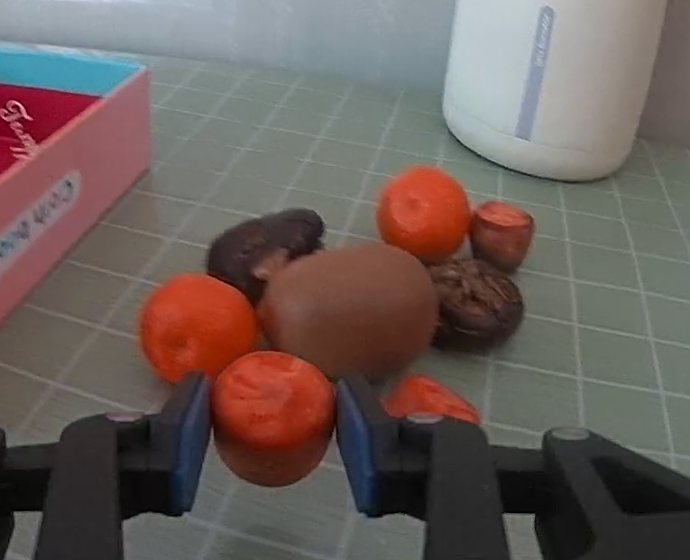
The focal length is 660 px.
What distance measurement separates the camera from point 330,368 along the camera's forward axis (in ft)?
0.710

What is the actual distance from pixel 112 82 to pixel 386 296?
19.6 cm

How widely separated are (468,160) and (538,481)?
1.031 feet

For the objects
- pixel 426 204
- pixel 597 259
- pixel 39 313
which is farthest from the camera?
pixel 597 259

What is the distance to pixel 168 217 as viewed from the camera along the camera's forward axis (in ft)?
1.007

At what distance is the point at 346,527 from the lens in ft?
0.607

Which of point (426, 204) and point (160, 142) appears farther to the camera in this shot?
point (160, 142)

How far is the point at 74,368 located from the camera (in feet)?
0.726

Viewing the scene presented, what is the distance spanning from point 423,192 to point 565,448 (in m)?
0.199

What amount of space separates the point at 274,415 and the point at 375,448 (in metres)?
0.031

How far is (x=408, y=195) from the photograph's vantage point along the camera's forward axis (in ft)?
0.919

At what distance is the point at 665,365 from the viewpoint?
0.254m

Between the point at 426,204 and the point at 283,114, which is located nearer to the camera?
the point at 426,204

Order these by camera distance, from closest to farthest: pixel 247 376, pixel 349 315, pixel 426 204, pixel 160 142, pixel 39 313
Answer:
pixel 247 376 → pixel 349 315 → pixel 39 313 → pixel 426 204 → pixel 160 142

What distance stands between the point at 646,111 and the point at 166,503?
47.3cm

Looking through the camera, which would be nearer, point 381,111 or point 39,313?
point 39,313

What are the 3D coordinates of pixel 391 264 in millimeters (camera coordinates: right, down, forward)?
(15, -5, 220)

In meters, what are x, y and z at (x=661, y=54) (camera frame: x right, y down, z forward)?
(0.236, -0.159, 0.436)

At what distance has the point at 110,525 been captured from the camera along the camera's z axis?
6.7cm

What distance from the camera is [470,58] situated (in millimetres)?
366

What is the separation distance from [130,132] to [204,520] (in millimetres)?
199

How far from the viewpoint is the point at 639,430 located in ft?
0.738

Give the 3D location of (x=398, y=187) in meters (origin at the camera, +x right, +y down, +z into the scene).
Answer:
(0.023, -0.039, 0.283)
